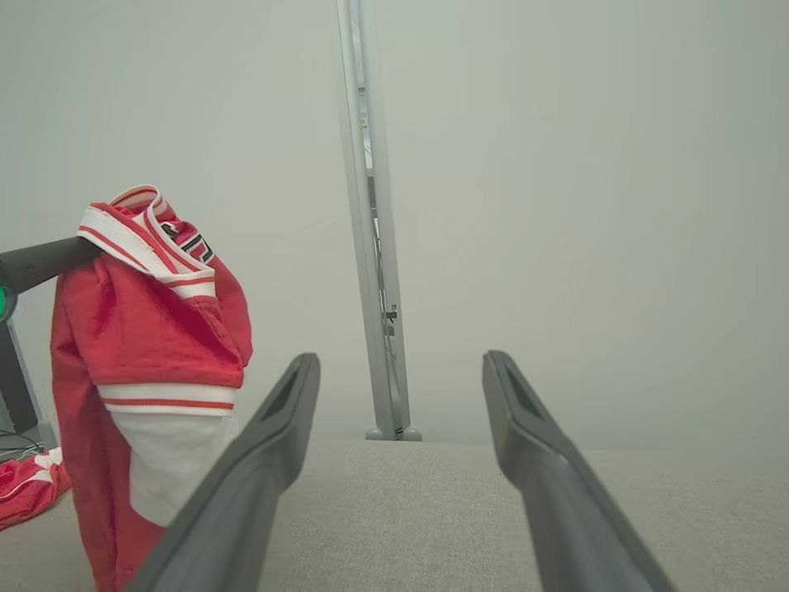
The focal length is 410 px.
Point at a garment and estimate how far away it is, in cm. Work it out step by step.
Position in the image: (150, 329)
Edge pixels: (53, 393), (242, 382)
Span in pixels = √((242 − 53)² + (393 − 382)²) = 189 px
Real span ≈ 11.7 cm
Distance from the camera = focal length × real span / span in pixels = 410 × 11.7 / 189 = 25.4 cm
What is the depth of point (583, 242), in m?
0.668
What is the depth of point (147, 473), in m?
0.242
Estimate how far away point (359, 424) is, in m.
0.859
